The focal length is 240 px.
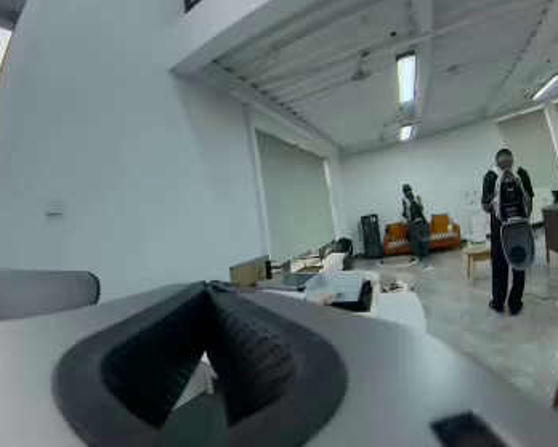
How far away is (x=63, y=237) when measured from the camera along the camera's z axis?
0.894 m

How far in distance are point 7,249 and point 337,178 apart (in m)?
6.471

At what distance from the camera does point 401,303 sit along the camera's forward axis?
0.937m

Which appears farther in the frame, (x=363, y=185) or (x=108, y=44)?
(x=363, y=185)

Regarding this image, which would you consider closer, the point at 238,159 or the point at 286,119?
the point at 238,159

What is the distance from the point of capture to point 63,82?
0.811m

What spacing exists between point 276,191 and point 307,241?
4.044 ft

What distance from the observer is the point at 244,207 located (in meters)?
2.344

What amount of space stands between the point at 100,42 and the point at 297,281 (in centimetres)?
259.7

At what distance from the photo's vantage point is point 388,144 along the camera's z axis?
611.4 centimetres

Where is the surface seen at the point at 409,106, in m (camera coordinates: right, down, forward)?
(2.459, -1.920, 3.998)

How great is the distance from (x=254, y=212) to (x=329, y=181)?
13.081 ft

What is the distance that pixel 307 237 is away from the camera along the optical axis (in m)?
4.376

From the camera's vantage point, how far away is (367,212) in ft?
21.013

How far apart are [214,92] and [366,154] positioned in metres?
5.237

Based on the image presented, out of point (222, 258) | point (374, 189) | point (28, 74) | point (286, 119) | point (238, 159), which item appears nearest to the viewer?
point (28, 74)

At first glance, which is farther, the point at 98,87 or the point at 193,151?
the point at 193,151

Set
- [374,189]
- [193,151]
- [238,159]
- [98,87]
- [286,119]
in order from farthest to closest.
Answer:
1. [374,189]
2. [286,119]
3. [238,159]
4. [193,151]
5. [98,87]

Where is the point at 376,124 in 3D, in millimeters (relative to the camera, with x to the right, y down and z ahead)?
(2070, -1907, 4750)

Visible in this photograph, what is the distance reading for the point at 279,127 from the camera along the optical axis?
140.55 inches

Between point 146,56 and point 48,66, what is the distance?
2.630ft

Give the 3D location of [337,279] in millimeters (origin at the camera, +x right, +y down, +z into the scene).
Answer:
(205, 196, 891)

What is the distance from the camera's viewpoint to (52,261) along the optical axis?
845mm
